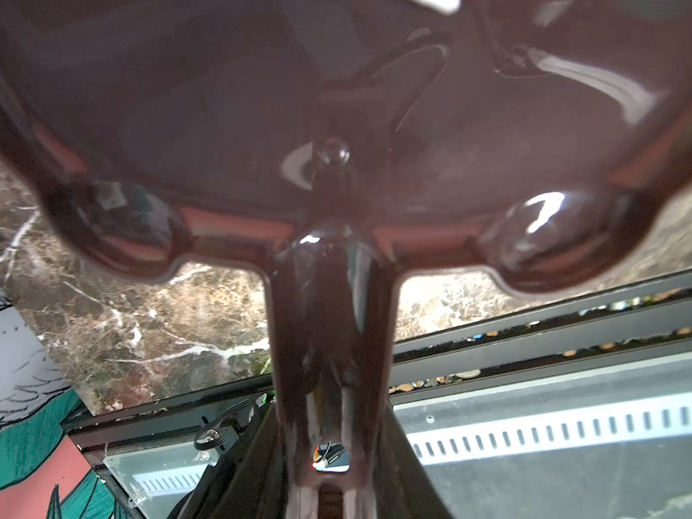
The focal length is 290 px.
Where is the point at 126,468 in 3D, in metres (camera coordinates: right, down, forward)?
(-0.281, 0.250, 0.364)

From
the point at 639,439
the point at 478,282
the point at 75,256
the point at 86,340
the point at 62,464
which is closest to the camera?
the point at 478,282

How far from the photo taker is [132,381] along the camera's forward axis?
313 millimetres

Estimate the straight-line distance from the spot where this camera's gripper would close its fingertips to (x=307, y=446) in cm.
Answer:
1.2

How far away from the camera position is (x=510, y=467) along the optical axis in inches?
10.80

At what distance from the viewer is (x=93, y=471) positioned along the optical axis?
0.384 meters

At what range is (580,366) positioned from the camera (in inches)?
9.21

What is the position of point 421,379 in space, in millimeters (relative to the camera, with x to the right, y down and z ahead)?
(64, 97, 259)

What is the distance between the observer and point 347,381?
0.322 feet

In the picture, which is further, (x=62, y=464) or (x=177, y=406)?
(x=62, y=464)

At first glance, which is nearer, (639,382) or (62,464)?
(639,382)

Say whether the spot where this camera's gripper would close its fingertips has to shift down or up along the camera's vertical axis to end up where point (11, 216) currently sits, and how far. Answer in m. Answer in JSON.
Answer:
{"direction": "up", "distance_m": 0.087}

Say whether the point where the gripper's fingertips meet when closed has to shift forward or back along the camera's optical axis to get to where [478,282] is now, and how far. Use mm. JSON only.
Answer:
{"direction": "forward", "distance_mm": 126}

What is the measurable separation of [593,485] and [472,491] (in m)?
0.098

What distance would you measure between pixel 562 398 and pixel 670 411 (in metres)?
0.071

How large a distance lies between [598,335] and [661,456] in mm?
115

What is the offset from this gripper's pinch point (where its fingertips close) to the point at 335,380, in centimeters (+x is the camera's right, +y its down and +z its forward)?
(0.2, -1.1, 0.2)

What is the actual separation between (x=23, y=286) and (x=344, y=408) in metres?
0.396

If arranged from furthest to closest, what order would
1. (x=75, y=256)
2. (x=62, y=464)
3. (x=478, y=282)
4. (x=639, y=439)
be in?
(x=62, y=464), (x=75, y=256), (x=639, y=439), (x=478, y=282)

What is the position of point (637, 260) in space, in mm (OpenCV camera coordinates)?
(191, 0, 202)

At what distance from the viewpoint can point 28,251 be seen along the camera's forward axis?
0.892 feet

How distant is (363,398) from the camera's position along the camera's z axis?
0.099 m

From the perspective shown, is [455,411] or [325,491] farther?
[455,411]

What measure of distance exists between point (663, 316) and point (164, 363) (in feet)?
1.378

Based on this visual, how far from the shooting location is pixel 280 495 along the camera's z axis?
0.066 m

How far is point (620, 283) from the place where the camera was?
20.9 centimetres

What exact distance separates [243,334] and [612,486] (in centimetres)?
34.1
